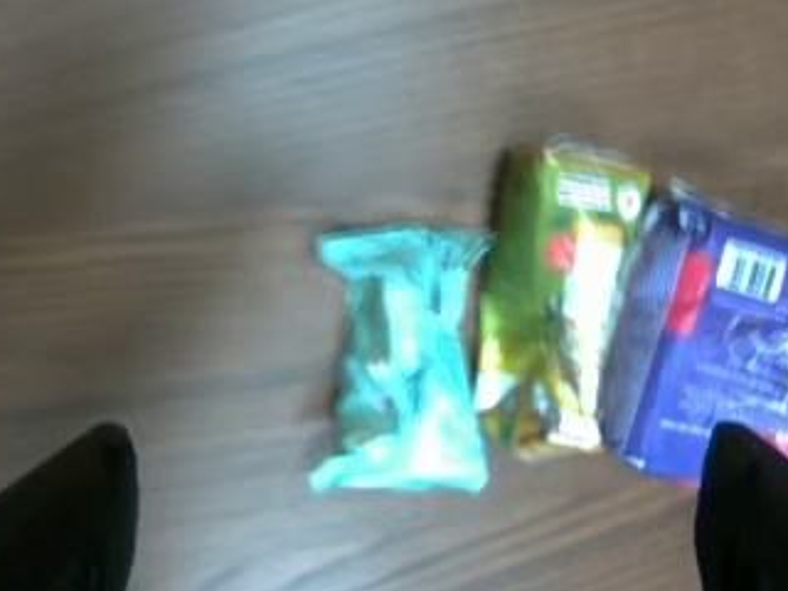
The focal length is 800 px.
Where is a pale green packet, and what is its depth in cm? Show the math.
Pixel: (405, 264)
Endpoints: (398, 489), (401, 228)
Size in pixels = sqrt((401 - 398)^2 + (489 - 228)^2) = 261 px
True size: about 11.5 cm
Distance from the camera = focal length * true size / size in pixels = 800 * 11.5 / 261 = 35.2 cm
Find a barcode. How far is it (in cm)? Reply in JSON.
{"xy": [749, 264], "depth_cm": 35.5}
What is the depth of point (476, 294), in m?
0.383
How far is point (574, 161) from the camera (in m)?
0.341
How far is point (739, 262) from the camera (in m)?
0.354
